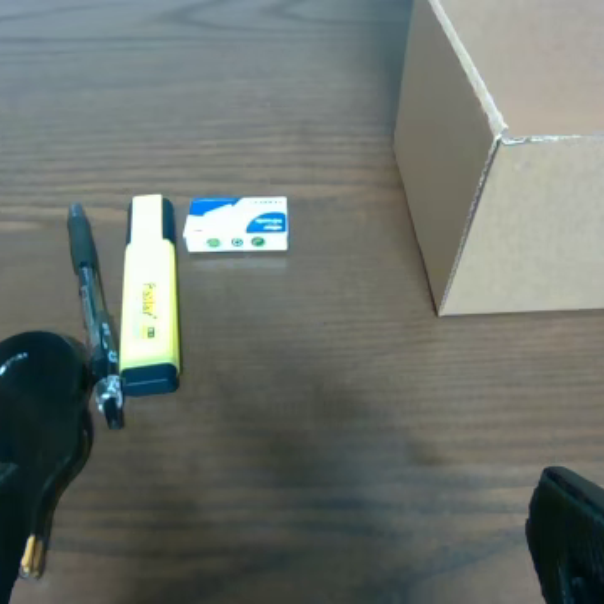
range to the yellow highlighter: 25.2 cm
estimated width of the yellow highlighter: 2.5 cm
